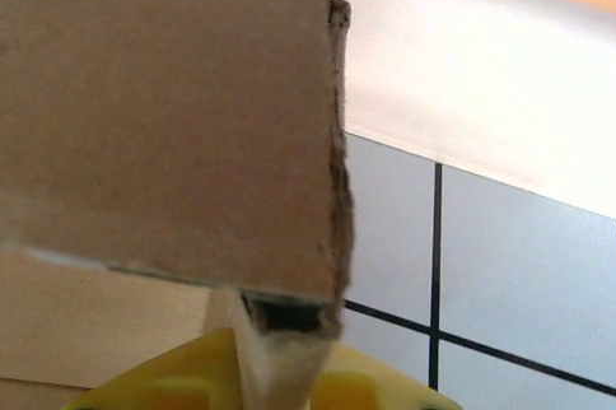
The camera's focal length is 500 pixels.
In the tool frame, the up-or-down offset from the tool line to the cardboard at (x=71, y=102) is 5.4 cm up.
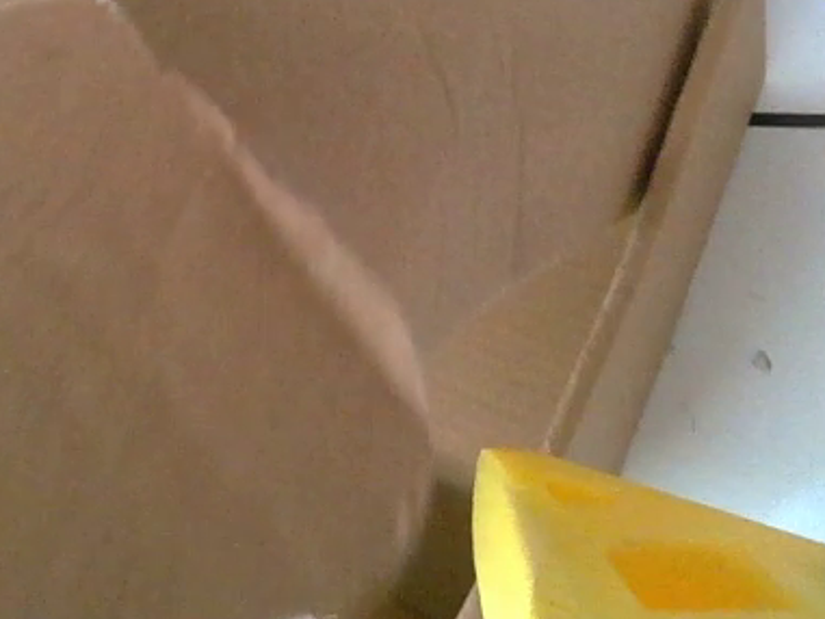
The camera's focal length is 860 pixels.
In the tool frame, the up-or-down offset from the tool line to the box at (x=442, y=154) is 2.9 cm up.
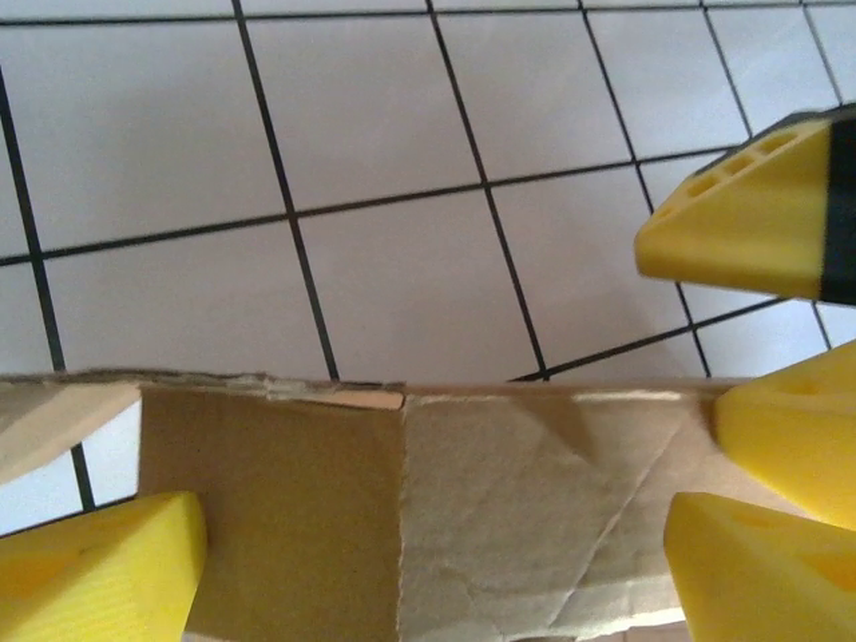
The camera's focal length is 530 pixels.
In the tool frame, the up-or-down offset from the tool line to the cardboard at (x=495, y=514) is 0.4 cm up.
